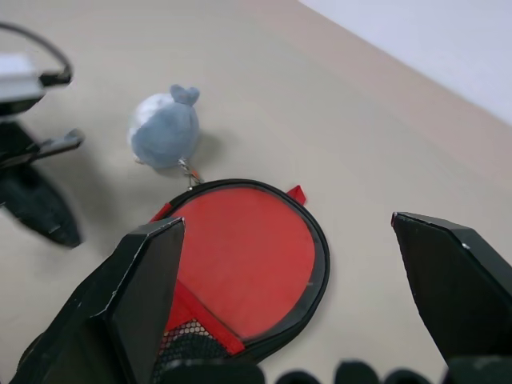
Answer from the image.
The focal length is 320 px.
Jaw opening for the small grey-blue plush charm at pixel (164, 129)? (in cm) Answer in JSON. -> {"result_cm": 6.6}
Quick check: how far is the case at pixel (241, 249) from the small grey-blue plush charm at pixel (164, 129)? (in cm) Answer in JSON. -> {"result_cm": 13.6}
